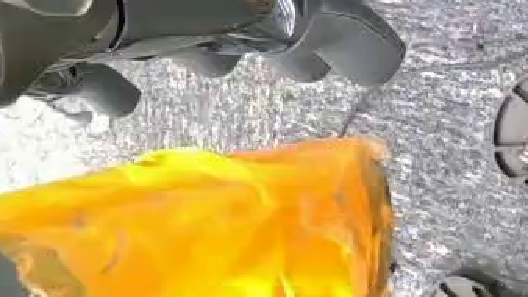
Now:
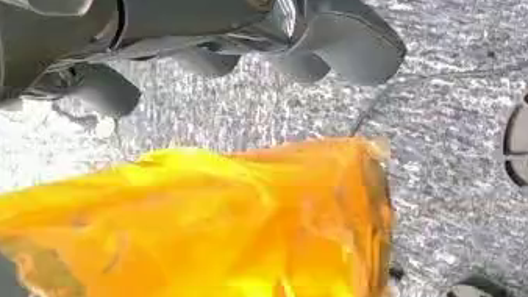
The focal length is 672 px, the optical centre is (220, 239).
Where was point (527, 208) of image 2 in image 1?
[517, 199]
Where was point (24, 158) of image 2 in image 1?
[20, 155]
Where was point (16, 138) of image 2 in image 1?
[12, 135]
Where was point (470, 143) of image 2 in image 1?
[461, 134]
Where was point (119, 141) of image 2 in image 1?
[114, 137]
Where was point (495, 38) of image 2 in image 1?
[485, 30]
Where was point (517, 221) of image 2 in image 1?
[508, 212]
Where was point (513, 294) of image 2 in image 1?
[504, 284]
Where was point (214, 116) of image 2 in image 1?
[208, 111]
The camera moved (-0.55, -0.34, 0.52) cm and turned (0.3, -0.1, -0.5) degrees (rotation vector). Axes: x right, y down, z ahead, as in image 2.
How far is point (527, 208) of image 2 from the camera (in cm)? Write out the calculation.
Match in image 1: (517, 199)
Lens distortion: small
Corrected for the turn = (517, 199) rotated by (-0.3, 0.1, 0.5) degrees = (519, 205)
Shift in x = 519 - 527 = -8 px, too small to triangulate
Depth by eye ≈ 63.3 cm
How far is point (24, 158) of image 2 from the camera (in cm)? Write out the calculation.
Match in image 1: (20, 155)
Lens distortion: small
Corrected for the turn = (20, 155) rotated by (-0.3, 0.1, 0.5) degrees = (22, 157)
Shift in x = 22 - 24 = -2 px, too small to triangulate
Depth by eye ≈ 118.2 cm
